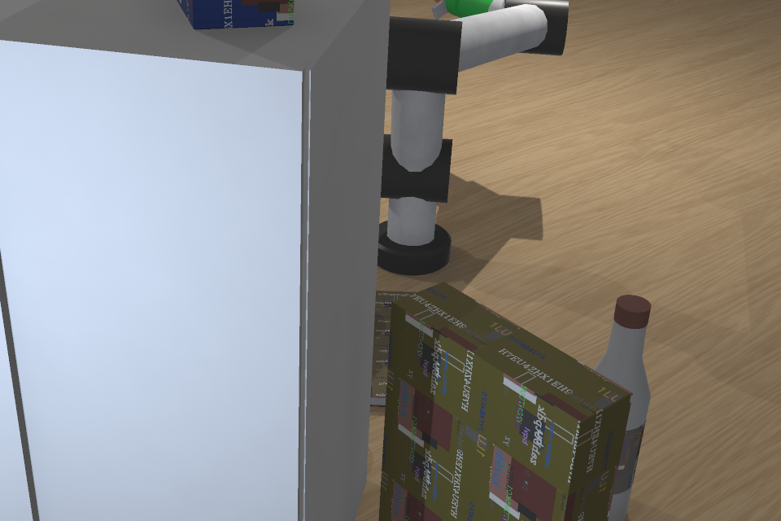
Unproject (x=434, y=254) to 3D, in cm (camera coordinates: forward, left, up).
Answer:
(139.9, -5.8, 0.8)

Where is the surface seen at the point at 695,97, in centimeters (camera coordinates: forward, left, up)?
(212.0, -62.1, 33.2)

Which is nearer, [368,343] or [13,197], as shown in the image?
[13,197]

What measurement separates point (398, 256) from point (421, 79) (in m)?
0.274

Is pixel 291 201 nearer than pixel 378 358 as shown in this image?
Yes

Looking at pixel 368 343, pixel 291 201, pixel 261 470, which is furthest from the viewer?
pixel 368 343

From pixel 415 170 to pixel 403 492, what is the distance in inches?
21.99

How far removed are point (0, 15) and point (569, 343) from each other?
0.758 metres

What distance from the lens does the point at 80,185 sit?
0.616 m

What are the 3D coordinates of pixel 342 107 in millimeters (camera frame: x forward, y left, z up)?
(668, 31, 98)

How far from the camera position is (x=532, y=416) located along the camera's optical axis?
73.1 cm

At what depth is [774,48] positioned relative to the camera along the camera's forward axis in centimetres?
246.1

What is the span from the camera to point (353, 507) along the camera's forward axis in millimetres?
964

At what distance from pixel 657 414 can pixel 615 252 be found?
38.6cm

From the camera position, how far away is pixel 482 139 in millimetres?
1858

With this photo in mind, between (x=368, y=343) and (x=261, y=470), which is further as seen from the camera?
(x=368, y=343)

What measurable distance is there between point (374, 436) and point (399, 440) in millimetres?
235

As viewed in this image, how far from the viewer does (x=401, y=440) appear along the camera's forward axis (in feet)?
2.842

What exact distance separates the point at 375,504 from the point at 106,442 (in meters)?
0.367

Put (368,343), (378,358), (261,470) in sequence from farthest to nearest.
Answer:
1. (378,358)
2. (368,343)
3. (261,470)

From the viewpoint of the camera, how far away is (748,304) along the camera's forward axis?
1.387 m

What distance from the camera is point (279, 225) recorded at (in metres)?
0.606

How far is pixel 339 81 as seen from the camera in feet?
2.123
